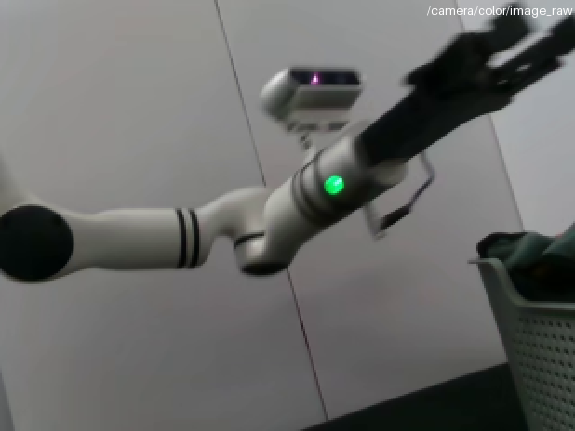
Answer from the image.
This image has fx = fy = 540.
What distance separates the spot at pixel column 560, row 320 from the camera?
Approximately 40.4 cm.
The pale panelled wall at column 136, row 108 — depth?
Approximately 78.9 cm.
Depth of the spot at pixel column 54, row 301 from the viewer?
Approximately 75.7 cm.
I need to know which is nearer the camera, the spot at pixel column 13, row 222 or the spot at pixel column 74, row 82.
The spot at pixel column 13, row 222.
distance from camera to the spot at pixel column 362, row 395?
Approximately 83.0 cm.
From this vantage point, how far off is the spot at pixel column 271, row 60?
Approximately 83.9 cm.
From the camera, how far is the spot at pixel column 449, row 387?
Approximately 81.5 cm.
